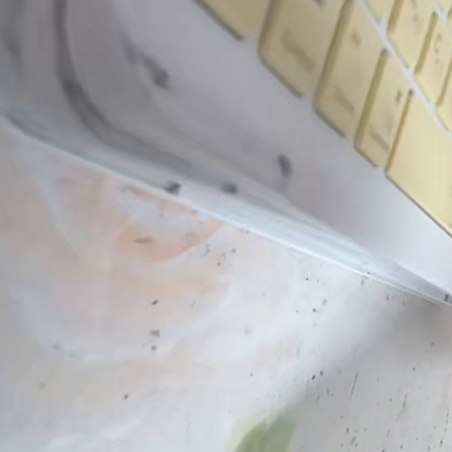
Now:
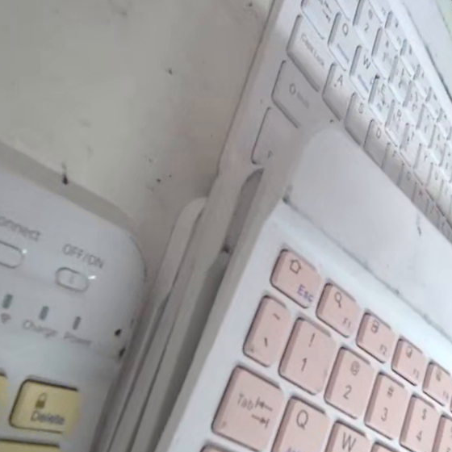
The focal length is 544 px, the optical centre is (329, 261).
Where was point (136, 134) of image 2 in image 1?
out of view
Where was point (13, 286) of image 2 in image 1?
out of view
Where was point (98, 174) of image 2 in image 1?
out of view
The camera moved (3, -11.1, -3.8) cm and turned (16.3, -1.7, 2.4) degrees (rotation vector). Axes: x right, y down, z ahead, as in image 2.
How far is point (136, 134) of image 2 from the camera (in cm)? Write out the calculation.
Match in image 1: out of view, so can't triangulate
Estimated depth ~ 13.6 cm
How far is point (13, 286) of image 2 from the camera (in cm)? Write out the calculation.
Match in image 1: out of view, so can't triangulate
Estimated depth ~ 11.0 cm
